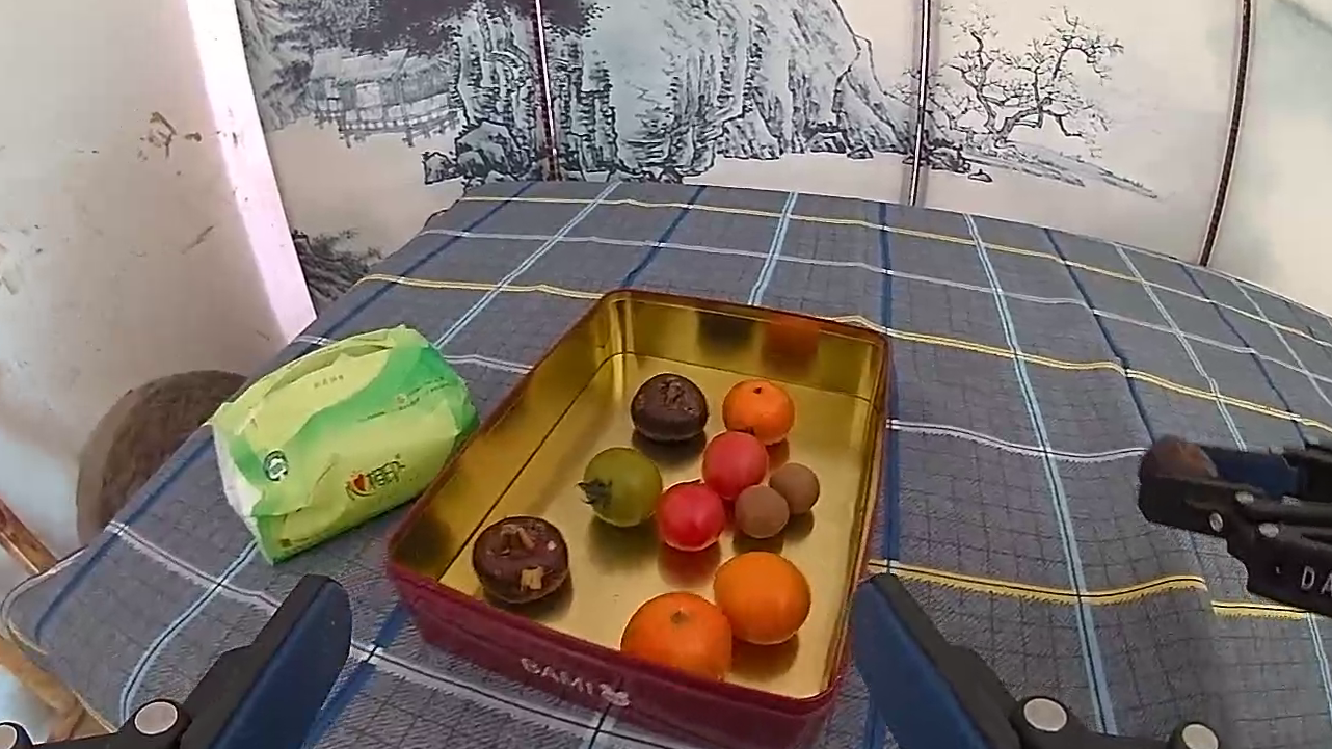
For grasp planning, which is the physically smaller object: the green tissue pack or the green fruit located at (623, 485)?
Answer:
green fruit
I need the green fruit located at (623, 485) at the green tissue pack. Do I move it left or right in the picture?
Answer:
left
To get the green tissue pack onto the red tin located at (604, 693), is the required image direction down or up?
Answer:
down
Is the 51 mm opening of the gripper wide enough for the dark brown fruit located at (521, 560)?
Answer:
yes
Compared to the green tissue pack, does the red tin located at (604, 693) lie to the left or the right in this wrist-camera image?
Answer:
right
Toward the green fruit located at (623, 485) in the image: is the red tin located at (604, 693) moved up or down?
Answer:
up
Toward the red tin located at (604, 693), does the dark brown fruit located at (521, 560) need to move up or down in the image?
Answer:
down
